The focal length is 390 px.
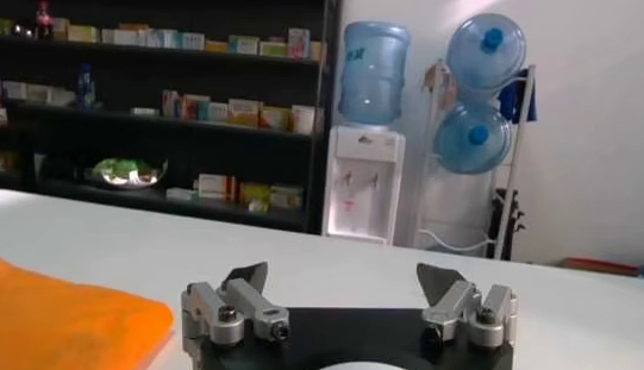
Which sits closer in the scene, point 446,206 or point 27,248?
point 27,248

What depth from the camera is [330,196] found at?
1619 millimetres

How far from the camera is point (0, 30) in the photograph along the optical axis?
203.3cm

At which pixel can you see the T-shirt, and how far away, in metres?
[35,320], 0.346 metres

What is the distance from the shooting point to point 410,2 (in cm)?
174.7

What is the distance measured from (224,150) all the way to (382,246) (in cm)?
154.1

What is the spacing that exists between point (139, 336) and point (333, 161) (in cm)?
126.9

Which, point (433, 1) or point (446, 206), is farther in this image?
point (446, 206)

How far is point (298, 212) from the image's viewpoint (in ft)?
6.10

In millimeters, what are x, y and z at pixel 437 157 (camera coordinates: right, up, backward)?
(469, 111, -1577)

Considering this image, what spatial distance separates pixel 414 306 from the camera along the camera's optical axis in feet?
1.55

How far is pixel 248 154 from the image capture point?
6.594 ft

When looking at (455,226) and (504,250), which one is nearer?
(504,250)

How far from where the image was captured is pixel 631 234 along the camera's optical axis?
1822 mm

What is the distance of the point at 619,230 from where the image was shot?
1826mm

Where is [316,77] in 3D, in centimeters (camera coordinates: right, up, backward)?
(-2.9, 51.6, -187.1)

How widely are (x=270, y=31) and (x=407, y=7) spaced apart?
650 millimetres

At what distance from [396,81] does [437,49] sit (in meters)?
0.37
